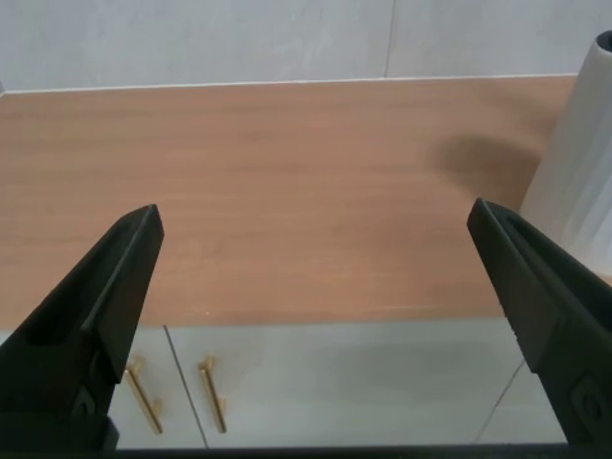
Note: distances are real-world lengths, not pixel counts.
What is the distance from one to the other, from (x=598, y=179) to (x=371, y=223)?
0.679 feet

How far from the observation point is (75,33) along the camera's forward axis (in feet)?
2.384

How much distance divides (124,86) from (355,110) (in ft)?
1.474

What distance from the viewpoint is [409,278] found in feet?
1.292

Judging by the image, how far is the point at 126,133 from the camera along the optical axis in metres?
0.633

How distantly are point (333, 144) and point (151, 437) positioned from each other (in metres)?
0.484

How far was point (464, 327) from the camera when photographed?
0.410 m

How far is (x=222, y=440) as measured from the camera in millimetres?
573

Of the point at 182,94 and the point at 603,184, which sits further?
the point at 182,94

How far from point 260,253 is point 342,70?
52.1 cm

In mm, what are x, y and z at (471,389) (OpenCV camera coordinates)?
(197, 192, 504)

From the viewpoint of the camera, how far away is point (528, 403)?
543 mm

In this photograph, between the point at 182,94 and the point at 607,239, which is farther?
the point at 182,94

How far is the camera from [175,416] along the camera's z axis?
0.525 metres

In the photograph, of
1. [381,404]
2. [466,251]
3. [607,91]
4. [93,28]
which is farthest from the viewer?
[93,28]

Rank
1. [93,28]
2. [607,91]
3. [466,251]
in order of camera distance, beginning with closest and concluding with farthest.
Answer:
[607,91] < [466,251] < [93,28]

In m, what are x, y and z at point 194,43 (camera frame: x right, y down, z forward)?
(-0.205, -0.340, 0.755)

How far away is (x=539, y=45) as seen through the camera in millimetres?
802

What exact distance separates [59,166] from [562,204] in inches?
23.93

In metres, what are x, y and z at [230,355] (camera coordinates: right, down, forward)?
(-0.079, 0.129, 0.424)

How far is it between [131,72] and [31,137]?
0.779 feet

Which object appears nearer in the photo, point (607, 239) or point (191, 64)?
point (607, 239)

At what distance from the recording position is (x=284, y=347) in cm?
41.7
